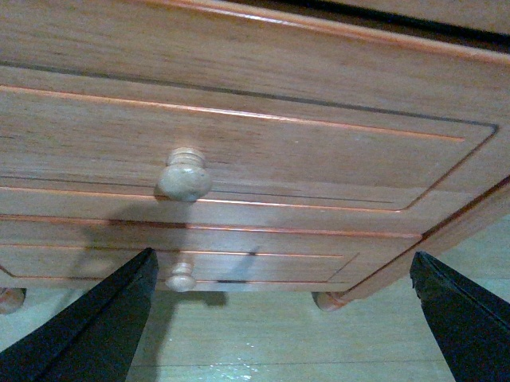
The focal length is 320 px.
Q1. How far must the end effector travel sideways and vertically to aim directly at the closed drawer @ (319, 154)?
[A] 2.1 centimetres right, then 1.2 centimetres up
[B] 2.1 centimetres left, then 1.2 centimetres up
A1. A

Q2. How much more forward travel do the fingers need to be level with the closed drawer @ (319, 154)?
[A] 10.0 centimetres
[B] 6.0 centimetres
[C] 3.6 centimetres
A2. B

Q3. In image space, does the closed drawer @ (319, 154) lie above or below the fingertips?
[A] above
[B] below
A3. A

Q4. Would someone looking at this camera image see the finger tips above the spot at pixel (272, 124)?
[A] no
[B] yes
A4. A

